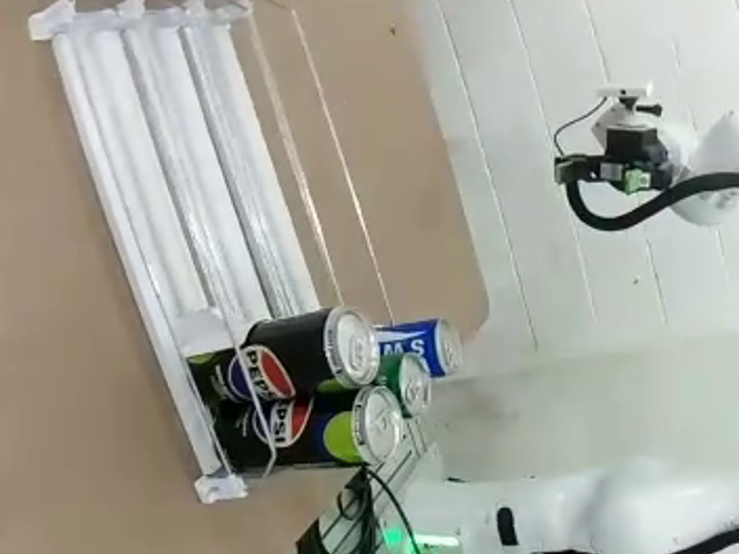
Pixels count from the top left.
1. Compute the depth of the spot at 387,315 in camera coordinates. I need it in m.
That's 0.868 m.
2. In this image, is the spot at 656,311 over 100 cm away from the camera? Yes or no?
yes
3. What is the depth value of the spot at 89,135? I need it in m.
Looks like 0.510 m.
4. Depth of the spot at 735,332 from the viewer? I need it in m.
Maybe 1.910 m.
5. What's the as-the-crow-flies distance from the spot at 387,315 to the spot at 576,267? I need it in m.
That's roughly 1.328 m.
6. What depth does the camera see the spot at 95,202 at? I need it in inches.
Roughly 20.3 in.
